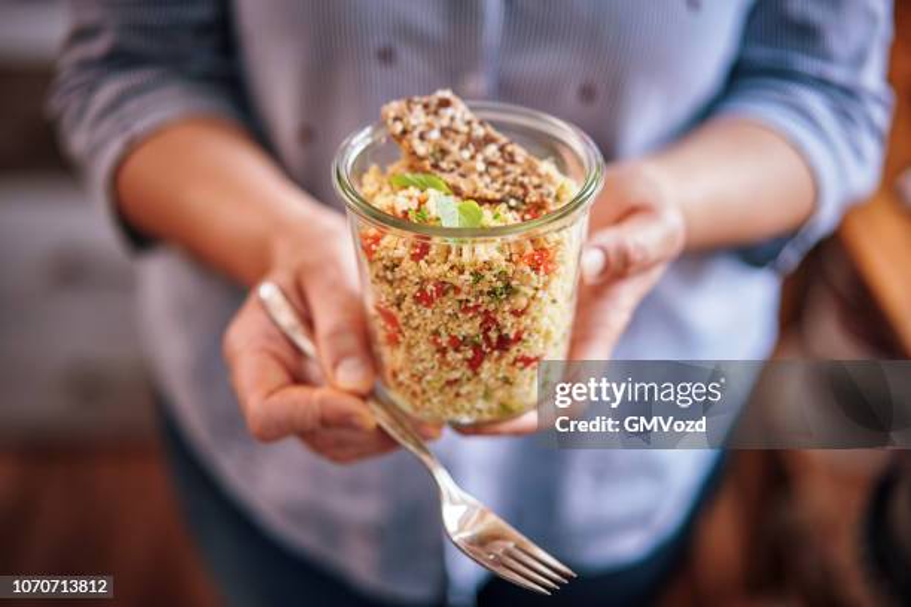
A gripper closing on the glass jar needs an opening of about 77 mm.
Measured across, the shirt cuff at pixel x=816, y=162 comes to 58 mm.
The depth of the seeded cracker is 489 mm.
